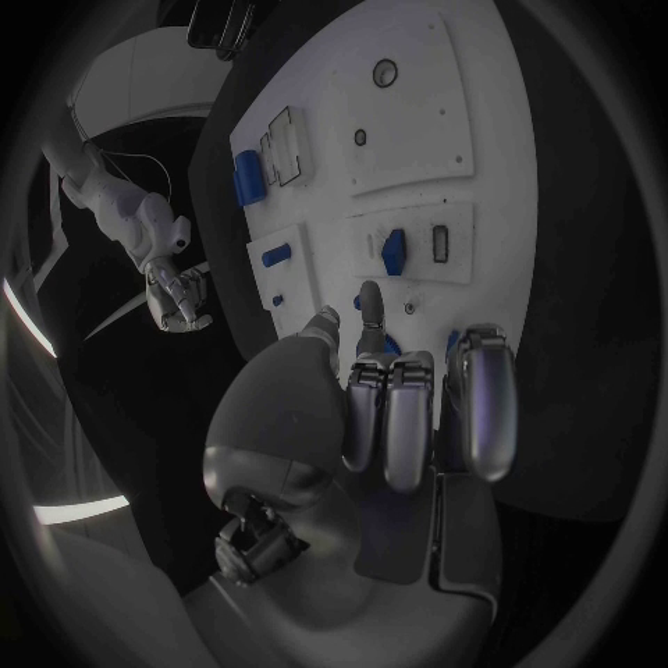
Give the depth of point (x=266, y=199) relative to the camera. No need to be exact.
24 cm or so.

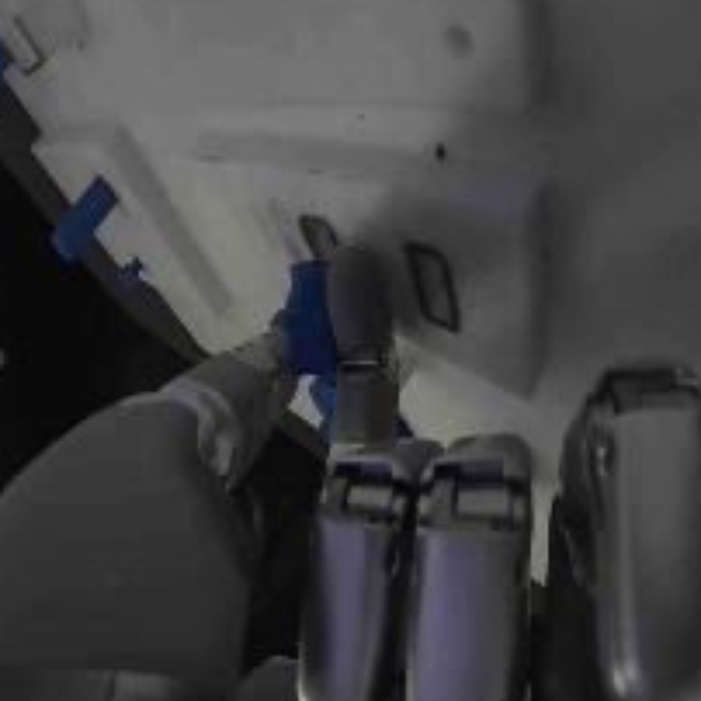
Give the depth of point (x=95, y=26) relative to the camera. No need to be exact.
14 cm or so.

